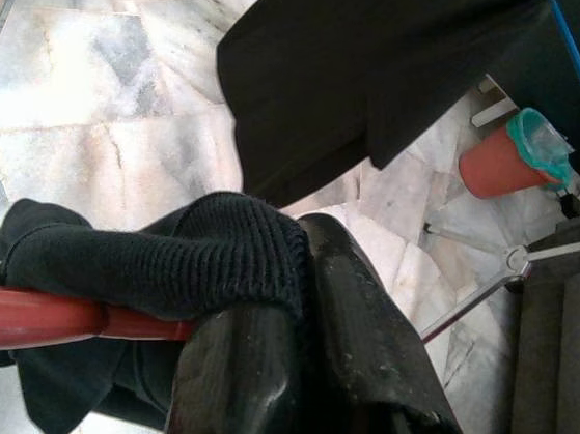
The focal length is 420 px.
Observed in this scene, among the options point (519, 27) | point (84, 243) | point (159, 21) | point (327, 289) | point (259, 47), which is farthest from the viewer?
point (159, 21)

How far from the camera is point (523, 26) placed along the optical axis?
0.391 meters

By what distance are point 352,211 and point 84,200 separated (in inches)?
25.99

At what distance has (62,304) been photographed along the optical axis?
0.308 feet

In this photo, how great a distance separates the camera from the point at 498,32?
410 mm

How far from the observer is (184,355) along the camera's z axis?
2.42 inches

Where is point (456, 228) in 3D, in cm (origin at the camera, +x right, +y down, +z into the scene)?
(54.8, 3.7, 136.8)

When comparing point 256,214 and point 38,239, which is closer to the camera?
point 256,214

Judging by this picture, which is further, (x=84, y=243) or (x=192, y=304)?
(x=84, y=243)

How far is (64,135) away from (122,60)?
0.752 feet

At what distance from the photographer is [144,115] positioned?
3.004 feet

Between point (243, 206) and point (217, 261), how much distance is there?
0.015m

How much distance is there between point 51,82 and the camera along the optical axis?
2.737ft

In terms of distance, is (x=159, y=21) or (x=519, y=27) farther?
(x=159, y=21)

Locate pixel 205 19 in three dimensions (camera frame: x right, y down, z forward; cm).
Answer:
(-22.1, -52.2, 108.4)

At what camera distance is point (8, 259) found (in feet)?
0.344

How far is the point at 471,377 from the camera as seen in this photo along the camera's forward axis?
1190mm

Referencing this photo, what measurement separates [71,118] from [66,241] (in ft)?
2.823

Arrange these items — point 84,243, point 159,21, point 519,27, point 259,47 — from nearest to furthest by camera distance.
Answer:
point 84,243, point 519,27, point 259,47, point 159,21

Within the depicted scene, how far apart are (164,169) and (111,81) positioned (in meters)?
0.223

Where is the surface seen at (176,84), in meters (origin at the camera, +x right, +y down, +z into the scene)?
(-0.267, -0.314, 0.981)

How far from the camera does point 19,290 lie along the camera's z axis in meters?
0.093
